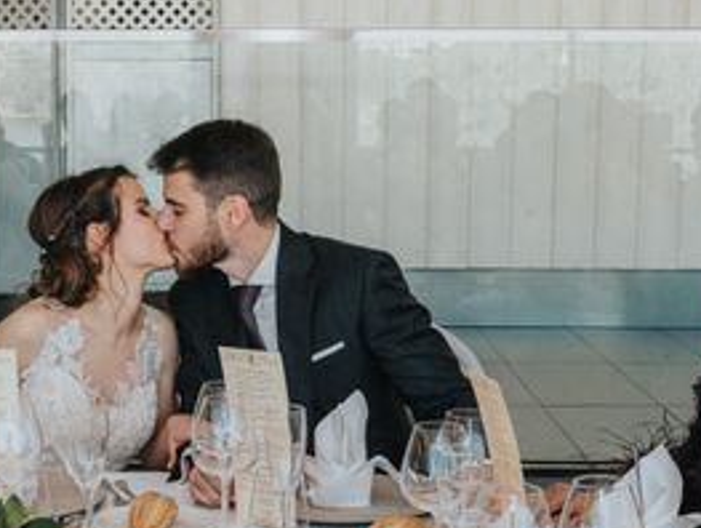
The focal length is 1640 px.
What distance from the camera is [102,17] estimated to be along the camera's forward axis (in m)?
6.44

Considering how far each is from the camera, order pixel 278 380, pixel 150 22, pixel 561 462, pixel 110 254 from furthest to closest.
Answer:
1. pixel 150 22
2. pixel 561 462
3. pixel 110 254
4. pixel 278 380

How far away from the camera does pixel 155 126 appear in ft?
16.6

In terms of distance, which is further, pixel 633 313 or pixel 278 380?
pixel 633 313

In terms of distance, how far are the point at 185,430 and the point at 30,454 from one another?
888 millimetres

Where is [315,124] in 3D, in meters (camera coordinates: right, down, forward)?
(-0.11, -0.43, 5.12)

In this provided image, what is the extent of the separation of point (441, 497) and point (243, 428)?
1.32ft

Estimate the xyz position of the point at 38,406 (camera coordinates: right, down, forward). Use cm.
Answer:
(-61, 28, 317)

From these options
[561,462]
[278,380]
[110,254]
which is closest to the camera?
[278,380]

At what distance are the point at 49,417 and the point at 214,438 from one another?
98 cm

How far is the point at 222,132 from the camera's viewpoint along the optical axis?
11.4ft

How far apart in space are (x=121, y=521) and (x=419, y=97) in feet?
9.53

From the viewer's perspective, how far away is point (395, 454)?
11.1 feet

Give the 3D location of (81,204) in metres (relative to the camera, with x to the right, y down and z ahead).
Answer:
(-0.55, -0.12, 3.30)

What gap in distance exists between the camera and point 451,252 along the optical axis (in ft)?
17.2

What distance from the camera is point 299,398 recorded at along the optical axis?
3.35 metres

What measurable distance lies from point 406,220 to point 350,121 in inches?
13.8

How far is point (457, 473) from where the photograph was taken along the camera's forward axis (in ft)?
6.74

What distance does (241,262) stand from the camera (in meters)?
3.50

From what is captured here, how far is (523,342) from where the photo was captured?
18.3 ft

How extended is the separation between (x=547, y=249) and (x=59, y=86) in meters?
1.69

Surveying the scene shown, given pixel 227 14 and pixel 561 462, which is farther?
pixel 227 14

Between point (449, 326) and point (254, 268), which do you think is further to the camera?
point (449, 326)
